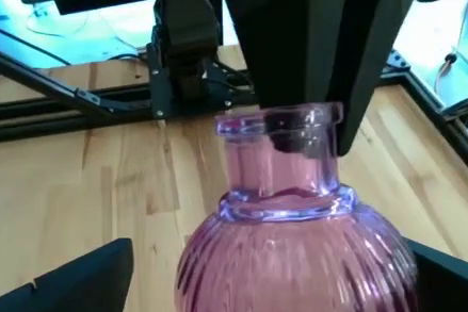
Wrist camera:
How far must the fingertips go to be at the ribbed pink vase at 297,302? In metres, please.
0.034 m
